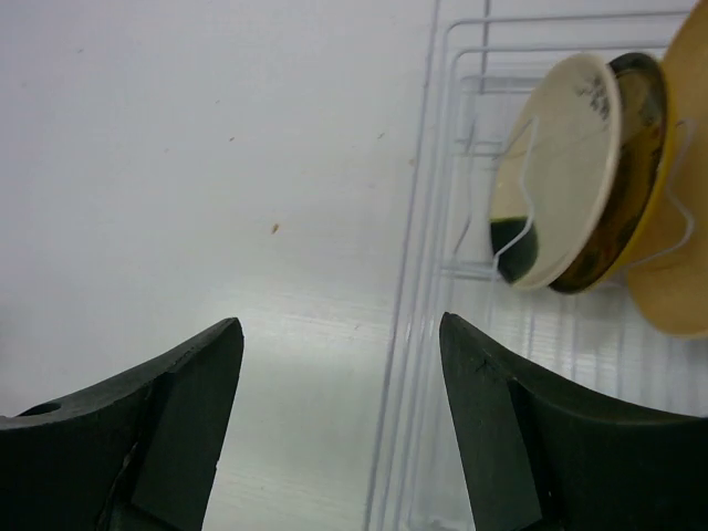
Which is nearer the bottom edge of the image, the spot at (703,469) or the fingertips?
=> The spot at (703,469)
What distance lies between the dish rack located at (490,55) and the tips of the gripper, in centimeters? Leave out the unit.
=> 36.1
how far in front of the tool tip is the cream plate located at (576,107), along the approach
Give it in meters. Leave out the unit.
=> 0.162
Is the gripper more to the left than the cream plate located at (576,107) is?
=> Yes
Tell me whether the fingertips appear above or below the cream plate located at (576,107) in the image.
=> Below
